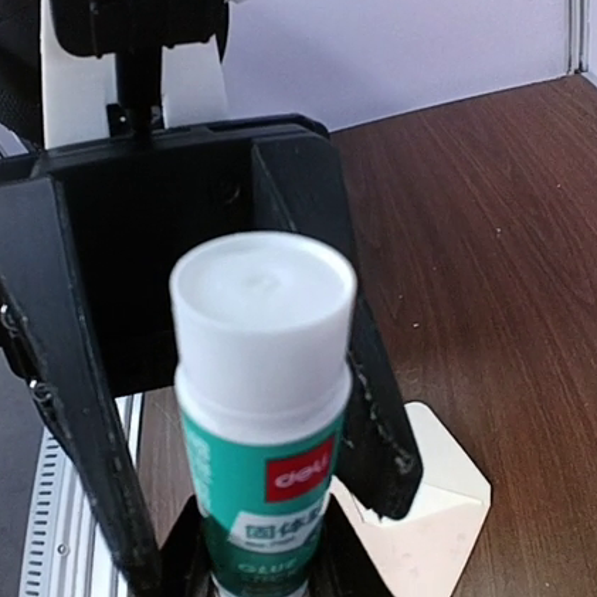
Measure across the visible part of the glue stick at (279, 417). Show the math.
Actual size ≈ 1.9 cm
Edges: (183, 417), (342, 417)
Size in the image = 342 - 183 = 159 px
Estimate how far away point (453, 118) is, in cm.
63.9
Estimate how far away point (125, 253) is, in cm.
11.0
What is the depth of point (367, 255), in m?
0.520
